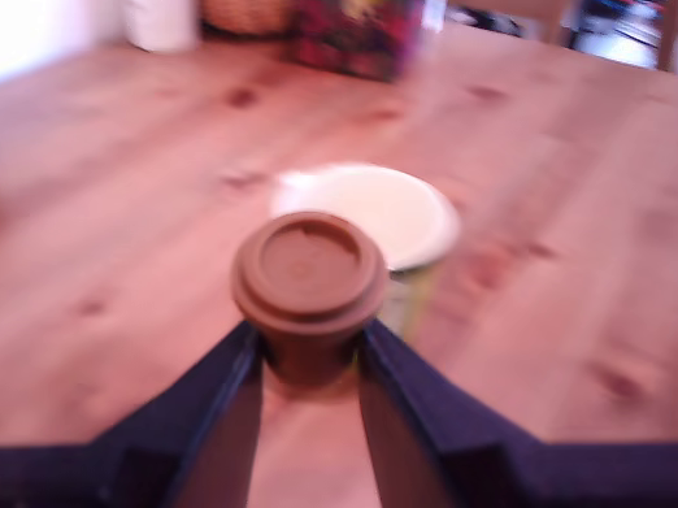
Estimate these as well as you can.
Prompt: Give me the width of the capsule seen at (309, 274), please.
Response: 2.8 cm

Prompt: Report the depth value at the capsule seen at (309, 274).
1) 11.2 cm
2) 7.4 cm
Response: 1

